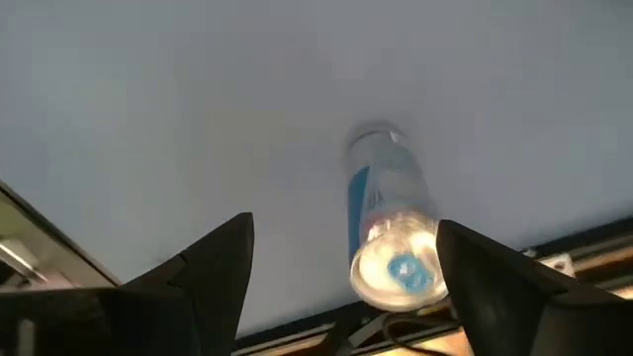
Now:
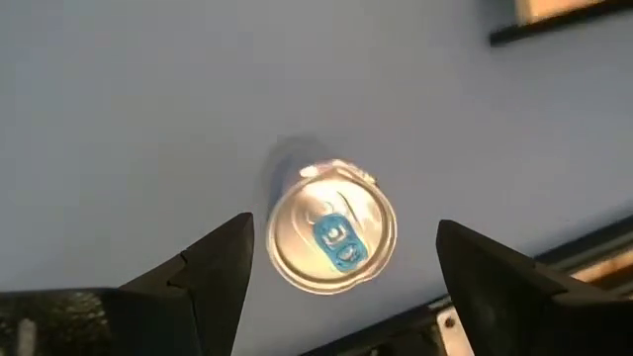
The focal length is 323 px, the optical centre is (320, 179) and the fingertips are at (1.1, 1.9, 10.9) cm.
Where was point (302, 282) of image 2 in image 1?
[371, 296]
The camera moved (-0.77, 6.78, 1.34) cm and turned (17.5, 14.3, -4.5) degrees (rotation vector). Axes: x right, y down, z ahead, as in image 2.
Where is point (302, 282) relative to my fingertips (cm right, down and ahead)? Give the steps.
In image 1: (371, 296)
Lens distortion: small
With the camera's turn undone = (371, 296) rotated by (-17.5, -14.3, 4.5) degrees = (276, 426)
Parallax in y = 426 − 282 = 144 px
Pixels from centre = 426 − 179 = 247 px
Depth = (focal length × move down − pixels from centre × move ahead) ÷ parallax = (323 × 6.78 − 247 × 1.34) ÷ 144 = (2189.94 − 330.98) ÷ 144 = 1858.96 ÷ 144 = 12.9 cm
Right of the camera = (x − centre x) × depth ÷ focal length = (302 − 320) × 12.9 ÷ 323 = -0.7 cm
Down from the camera = (y − centre y) × depth ÷ focal length = (282 − 179) × 12.9 ÷ 323 = 4.1 cm
From the fingertips = (right, down, depth) − fingertips = (-0.7, 4.1, 12.9) − (1.1, 1.9, 10.9) = (-1.8, 2.2, 2.0) cm
Between the fingers? no
